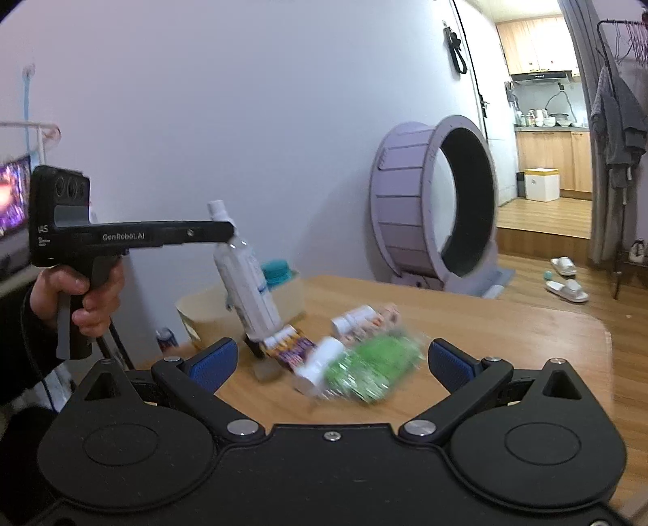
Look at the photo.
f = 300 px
### Is the white bottle at pixel x=320, y=362 more distant from the camera than 520 mm?
A) Yes
B) No
B)

### depth of the wooden table at pixel x=506, y=336
A) 1567 mm
B) 722 mm
C) 154 mm
D) 333 mm
D)

### What depth does the camera see the green packet at pixel x=372, y=364 at?
A) 199 mm
B) 306 mm
B)

### How far does the camera sit from the pink packet at pixel x=376, y=320?
A) 604 mm
B) 380 mm
C) 960 mm
D) 239 mm
B)

### In this picture, how far from the camera is the spot at x=552, y=75?
A) 18088 mm
B) 4402 mm
C) 2172 mm
D) 8923 mm
C)

### If I'm looking through this camera, how far away is the purple packet at pixel x=294, y=348?
A) 377 mm
B) 249 mm
A)

